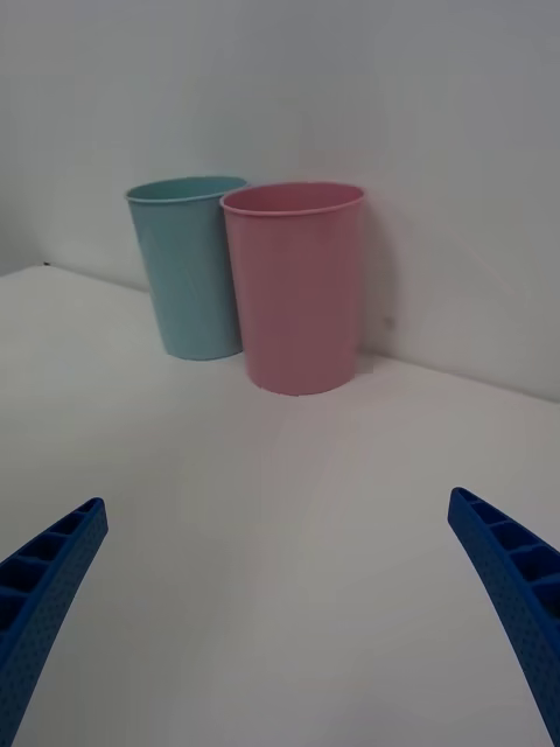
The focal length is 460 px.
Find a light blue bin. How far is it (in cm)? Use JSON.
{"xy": [181, 237], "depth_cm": 56.1}
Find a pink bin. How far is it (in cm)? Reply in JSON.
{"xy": [296, 265], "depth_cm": 47.5}
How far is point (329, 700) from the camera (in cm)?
28.1
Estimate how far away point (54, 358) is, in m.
0.68
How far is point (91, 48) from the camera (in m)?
0.69
